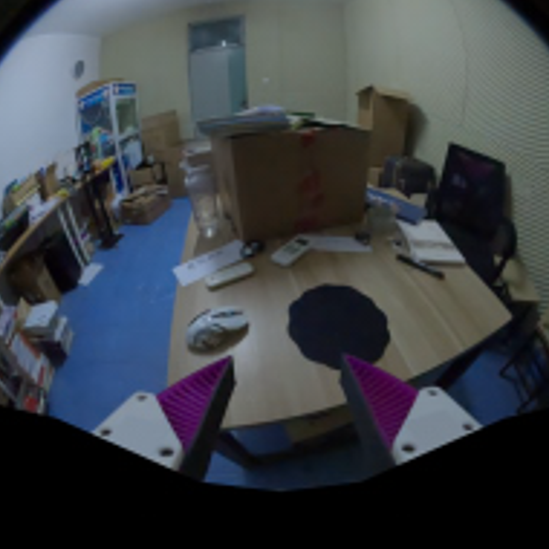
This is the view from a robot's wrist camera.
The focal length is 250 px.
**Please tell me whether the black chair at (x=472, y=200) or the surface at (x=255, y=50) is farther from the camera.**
surface at (x=255, y=50)

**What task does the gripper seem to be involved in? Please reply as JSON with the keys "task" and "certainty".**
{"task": "possibly moving the computer mouse onto the round dark pad", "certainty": "low"}

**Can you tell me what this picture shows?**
A two-jawed gripper reaches over a wooden desk holding a mouse, a dark round pad, papers and a big cardboard box, in a cluttered room with a blue floor.

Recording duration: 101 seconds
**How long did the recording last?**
The recording lasted 101 seconds.

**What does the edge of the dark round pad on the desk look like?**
Wavy, scalloped

